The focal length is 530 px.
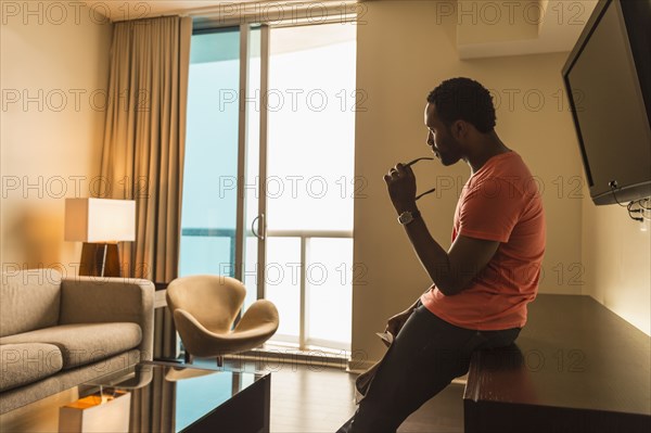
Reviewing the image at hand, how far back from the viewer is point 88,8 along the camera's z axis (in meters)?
4.61

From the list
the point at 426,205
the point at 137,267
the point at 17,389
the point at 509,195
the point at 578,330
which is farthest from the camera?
the point at 137,267

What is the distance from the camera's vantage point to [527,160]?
375 centimetres

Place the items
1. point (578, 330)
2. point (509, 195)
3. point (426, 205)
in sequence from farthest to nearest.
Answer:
1. point (426, 205)
2. point (578, 330)
3. point (509, 195)

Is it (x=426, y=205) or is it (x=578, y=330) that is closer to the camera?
(x=578, y=330)

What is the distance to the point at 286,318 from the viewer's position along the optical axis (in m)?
4.92

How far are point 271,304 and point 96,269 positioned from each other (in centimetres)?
145

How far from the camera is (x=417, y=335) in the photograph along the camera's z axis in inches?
54.7

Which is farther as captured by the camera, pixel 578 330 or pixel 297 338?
pixel 297 338

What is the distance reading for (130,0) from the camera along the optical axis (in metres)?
4.53

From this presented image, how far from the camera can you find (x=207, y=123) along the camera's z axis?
4.72 meters

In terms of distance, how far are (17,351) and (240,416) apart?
1.26 metres

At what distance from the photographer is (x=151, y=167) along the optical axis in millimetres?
4676

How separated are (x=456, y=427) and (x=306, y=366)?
164 cm

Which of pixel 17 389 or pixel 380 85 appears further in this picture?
pixel 380 85

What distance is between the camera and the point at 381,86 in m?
4.11

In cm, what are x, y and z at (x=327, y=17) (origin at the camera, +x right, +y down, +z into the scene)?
(1, -167, 446)

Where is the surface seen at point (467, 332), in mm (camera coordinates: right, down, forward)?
(366, 300, 1374)

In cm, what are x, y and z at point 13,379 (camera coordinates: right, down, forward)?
(-154, 81, 263)

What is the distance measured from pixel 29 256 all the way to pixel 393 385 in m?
3.62

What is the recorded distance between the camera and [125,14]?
474cm

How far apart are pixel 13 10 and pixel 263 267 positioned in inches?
107

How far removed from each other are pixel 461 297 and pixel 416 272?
2619 mm
